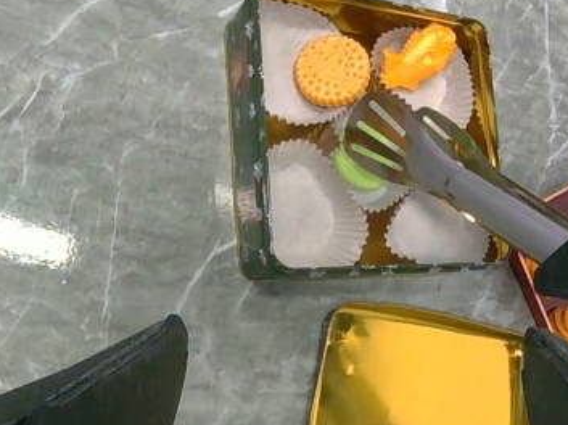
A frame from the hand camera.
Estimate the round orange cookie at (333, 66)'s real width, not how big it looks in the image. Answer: About 4.9 centimeters
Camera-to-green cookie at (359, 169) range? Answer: About 40.9 centimeters
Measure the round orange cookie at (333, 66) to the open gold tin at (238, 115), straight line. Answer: About 7.1 centimeters
